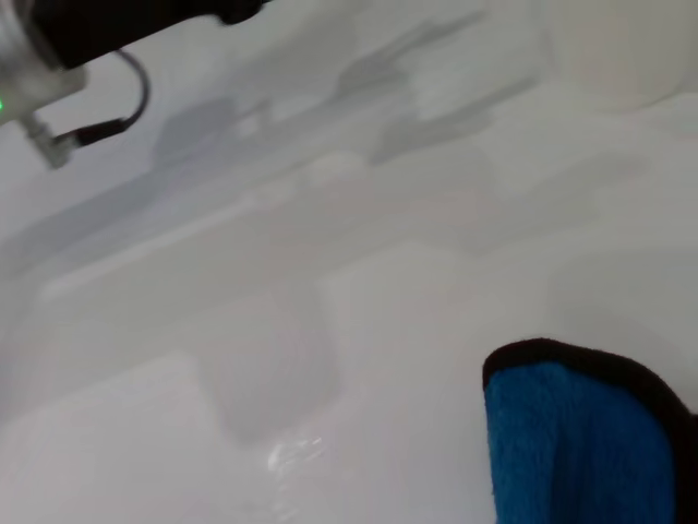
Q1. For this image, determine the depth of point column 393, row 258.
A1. 30.6 centimeters

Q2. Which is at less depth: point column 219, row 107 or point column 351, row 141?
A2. point column 351, row 141

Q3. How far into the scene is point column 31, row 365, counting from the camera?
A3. 34.8 centimeters

